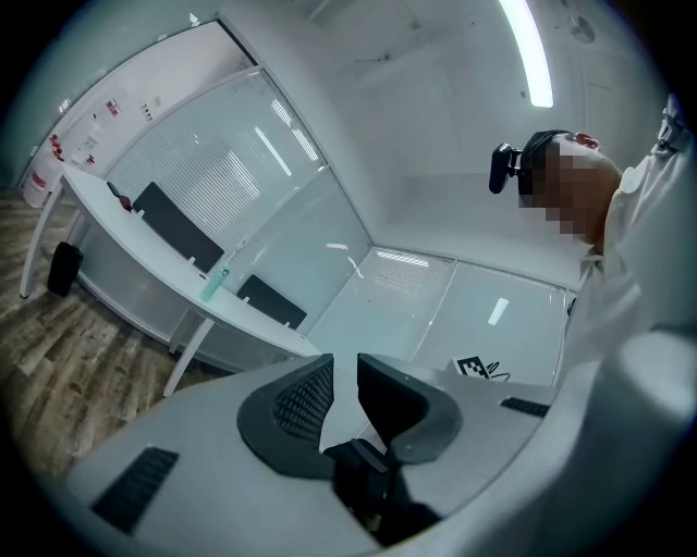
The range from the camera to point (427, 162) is 2.196 m.
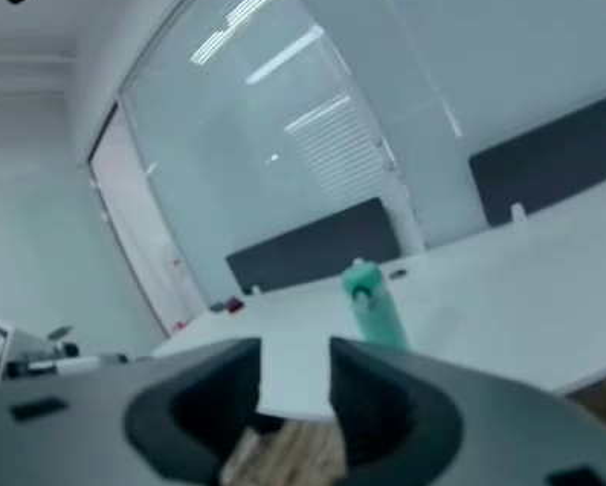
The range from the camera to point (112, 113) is 1.282 m.
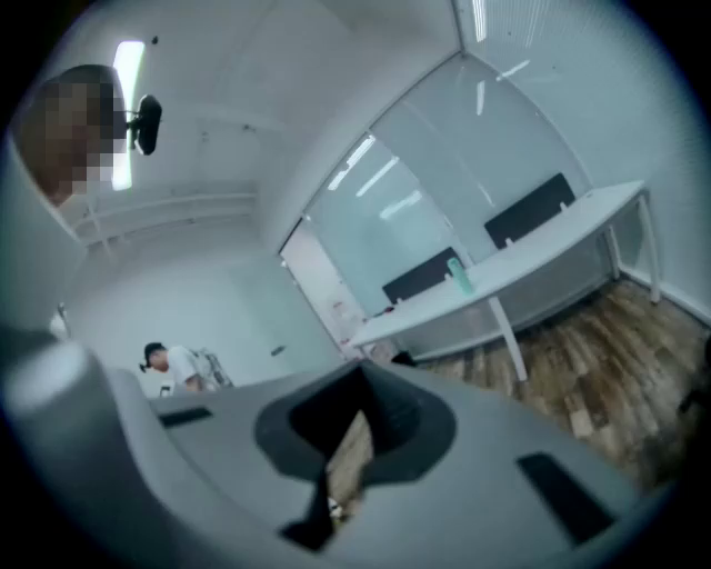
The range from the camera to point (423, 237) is 1.419 m.
